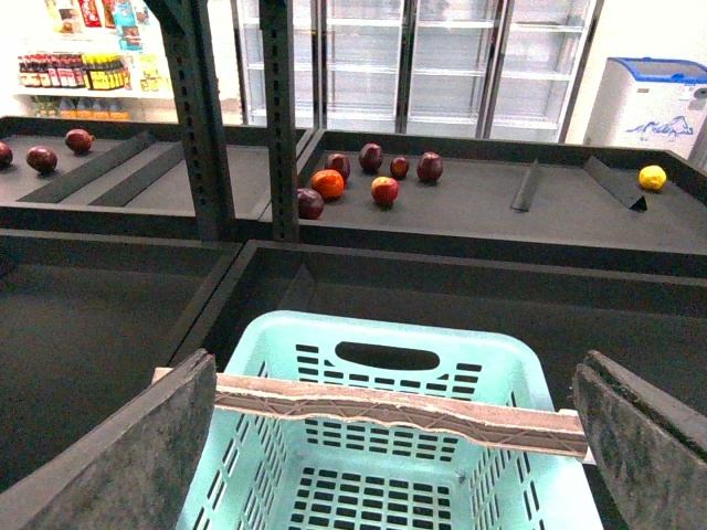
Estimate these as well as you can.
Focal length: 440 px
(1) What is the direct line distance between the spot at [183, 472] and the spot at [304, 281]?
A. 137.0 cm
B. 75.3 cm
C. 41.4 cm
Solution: B
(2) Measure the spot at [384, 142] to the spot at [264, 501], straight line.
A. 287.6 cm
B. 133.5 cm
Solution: B
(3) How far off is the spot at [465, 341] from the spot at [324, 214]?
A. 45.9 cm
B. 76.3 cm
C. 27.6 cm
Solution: B
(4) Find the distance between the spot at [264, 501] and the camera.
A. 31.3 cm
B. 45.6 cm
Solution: B
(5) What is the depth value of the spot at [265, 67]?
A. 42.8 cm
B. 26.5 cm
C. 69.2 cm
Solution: C
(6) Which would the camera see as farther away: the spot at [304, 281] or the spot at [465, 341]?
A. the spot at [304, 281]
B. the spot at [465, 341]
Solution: A
